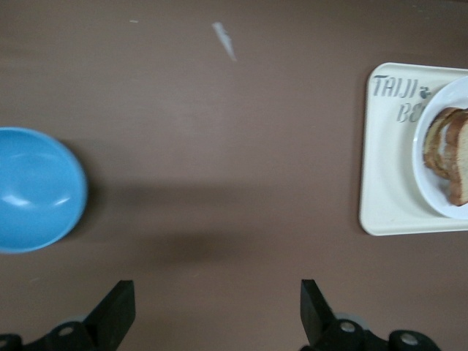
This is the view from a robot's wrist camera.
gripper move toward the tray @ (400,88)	10.4 in right; 7.0 in up; 11.3 in forward
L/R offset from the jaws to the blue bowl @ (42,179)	8.8 in left
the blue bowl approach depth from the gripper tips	7.0 in
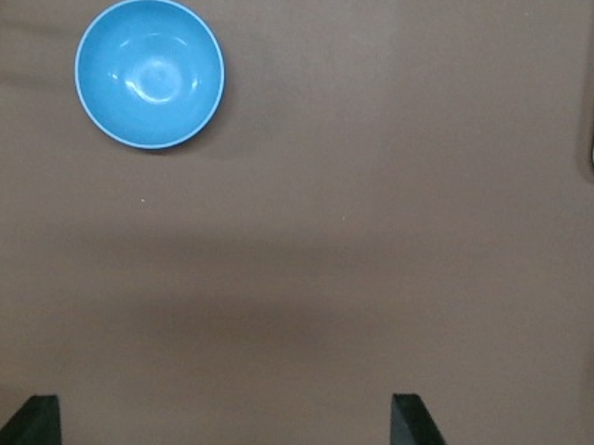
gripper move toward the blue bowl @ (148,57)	4.0 in left; 6.3 in up; 15.4 in forward
